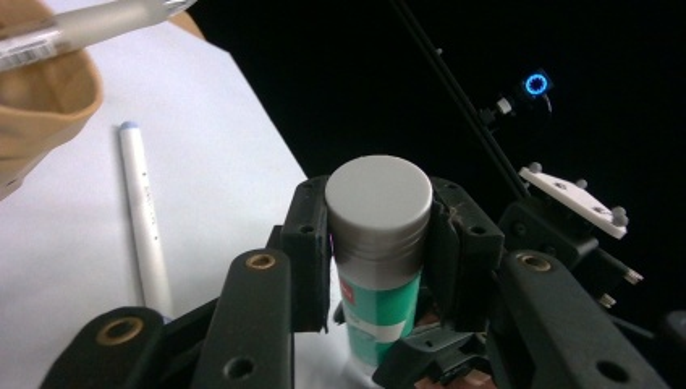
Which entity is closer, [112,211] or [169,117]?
[112,211]

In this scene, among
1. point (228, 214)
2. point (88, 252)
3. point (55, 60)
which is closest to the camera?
point (55, 60)

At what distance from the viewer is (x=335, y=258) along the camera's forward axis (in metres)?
0.099

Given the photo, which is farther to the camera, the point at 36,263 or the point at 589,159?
the point at 589,159

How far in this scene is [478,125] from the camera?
99.0 cm

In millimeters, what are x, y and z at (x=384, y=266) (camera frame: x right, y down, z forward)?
(11, 19, 92)

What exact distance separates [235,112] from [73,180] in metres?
0.264

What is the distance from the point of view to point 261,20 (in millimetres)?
1152

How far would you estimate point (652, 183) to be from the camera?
0.915 m

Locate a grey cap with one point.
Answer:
(376,201)

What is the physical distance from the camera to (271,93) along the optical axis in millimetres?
1137

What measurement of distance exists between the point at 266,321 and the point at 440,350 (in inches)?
3.57

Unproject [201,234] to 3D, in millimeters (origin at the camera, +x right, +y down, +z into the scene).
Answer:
(-103, 28, 256)

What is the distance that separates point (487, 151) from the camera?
98.2 centimetres

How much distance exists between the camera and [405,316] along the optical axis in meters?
0.118

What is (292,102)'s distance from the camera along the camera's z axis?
1117 mm

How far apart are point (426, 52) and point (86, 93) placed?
102.4cm

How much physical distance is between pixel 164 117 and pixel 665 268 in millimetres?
1213
